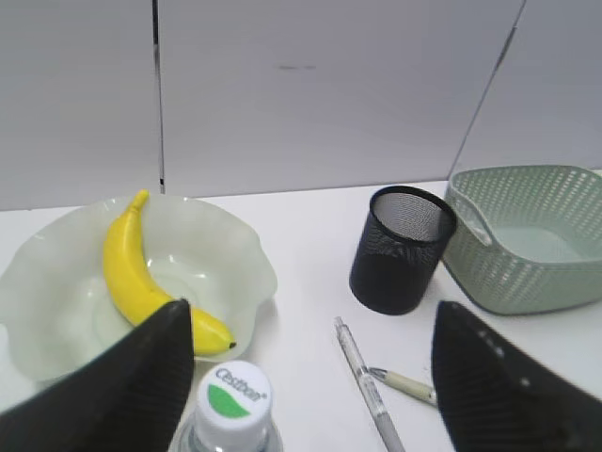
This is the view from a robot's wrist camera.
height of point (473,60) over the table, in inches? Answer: Measured up from the table, point (473,60) is at 6.6 in.
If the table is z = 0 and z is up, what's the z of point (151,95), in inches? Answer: Point (151,95) is 5.2 in above the table.
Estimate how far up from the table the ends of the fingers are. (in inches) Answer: To bring its tips level with the table, the hand must descend 9.6 in.
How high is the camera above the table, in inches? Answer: The lens's height over the table is 13.6 in.
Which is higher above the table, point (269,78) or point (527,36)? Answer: The one that's higher is point (527,36).
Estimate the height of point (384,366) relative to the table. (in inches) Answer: Point (384,366) is 0.0 in above the table.
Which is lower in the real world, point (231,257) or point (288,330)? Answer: The one that's lower is point (288,330).
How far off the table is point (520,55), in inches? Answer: Relative to the table, the height of point (520,55) is 6.9 in.
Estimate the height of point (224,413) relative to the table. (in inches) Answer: Measured up from the table, point (224,413) is at 6.6 in.
